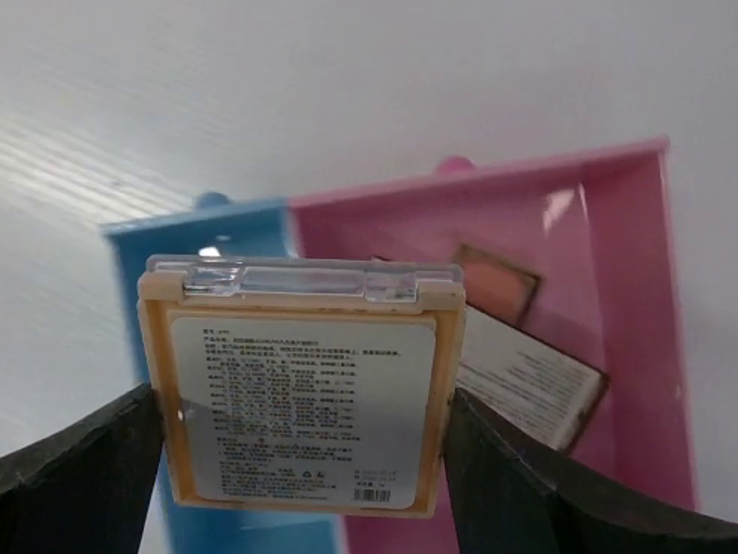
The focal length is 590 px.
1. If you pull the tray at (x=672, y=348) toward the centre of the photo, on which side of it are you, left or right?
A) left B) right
A) left
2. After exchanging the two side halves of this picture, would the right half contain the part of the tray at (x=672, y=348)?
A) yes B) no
B) no
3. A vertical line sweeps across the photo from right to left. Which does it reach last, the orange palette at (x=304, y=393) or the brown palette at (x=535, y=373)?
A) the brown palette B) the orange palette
B) the orange palette
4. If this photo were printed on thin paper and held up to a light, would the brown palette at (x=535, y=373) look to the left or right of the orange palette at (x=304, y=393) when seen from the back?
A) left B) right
A) left
